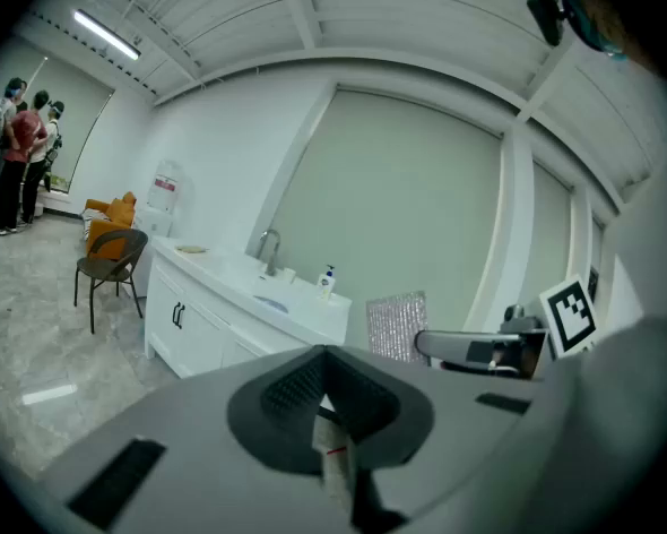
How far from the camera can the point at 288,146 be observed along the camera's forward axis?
1.035 meters

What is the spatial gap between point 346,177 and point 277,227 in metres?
0.629

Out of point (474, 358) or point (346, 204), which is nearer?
point (474, 358)

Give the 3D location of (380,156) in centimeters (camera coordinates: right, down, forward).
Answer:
(35.4, -81.7, 111.1)

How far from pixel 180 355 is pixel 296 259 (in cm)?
89.6

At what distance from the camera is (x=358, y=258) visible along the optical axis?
111.2 cm

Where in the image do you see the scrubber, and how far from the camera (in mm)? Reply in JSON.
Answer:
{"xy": [398, 327], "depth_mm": 192}

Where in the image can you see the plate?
[269, 304]

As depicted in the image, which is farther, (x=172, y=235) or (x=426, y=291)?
(x=172, y=235)

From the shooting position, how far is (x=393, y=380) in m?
0.063

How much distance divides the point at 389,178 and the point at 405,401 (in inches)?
51.31

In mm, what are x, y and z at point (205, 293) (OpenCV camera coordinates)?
(-497, 107, 562)

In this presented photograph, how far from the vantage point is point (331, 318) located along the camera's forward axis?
680 mm

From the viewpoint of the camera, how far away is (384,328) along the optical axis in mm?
201

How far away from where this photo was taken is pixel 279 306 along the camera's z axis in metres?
0.885

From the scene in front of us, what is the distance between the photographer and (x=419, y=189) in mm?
1066

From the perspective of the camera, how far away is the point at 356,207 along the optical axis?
1123 millimetres

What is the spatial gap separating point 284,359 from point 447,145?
167.1cm

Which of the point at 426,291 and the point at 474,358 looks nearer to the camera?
the point at 474,358
